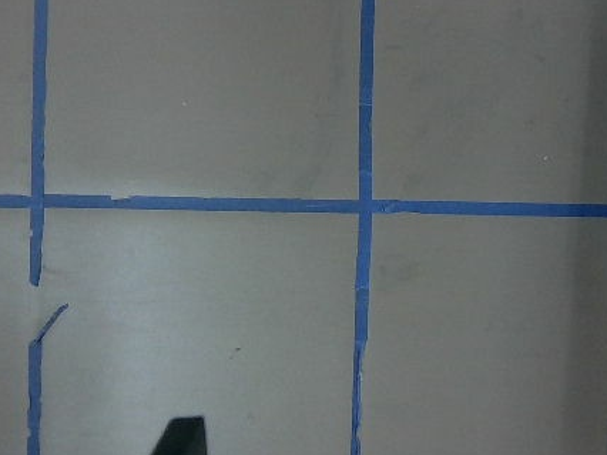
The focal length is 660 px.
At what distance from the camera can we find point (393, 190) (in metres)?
0.499

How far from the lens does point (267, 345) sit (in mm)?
515

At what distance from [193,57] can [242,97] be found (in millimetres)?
48

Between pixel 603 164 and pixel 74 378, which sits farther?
pixel 74 378

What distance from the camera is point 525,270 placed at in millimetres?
497

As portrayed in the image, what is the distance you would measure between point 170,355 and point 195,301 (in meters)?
0.046

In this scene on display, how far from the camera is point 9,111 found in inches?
20.17

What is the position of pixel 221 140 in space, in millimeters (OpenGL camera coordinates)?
(-62, 66, -504)

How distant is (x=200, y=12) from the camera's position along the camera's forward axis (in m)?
0.496

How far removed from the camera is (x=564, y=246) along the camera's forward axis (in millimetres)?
494

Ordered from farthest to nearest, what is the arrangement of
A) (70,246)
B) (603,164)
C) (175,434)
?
(70,246)
(603,164)
(175,434)

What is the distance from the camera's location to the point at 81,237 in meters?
0.517

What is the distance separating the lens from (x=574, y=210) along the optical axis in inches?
19.33

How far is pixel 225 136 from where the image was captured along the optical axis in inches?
19.81

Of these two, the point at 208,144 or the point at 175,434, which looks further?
the point at 208,144

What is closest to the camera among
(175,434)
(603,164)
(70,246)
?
(175,434)

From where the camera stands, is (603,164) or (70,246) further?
(70,246)

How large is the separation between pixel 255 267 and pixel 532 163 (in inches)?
8.83

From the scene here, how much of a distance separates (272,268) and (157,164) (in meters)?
0.117

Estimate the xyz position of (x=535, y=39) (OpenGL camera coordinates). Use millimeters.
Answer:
(174, 142, -482)

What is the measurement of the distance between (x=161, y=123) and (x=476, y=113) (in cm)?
23.8

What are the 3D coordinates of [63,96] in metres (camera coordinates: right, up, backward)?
(-0.180, 0.099, -0.509)

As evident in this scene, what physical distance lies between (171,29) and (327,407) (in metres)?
0.309
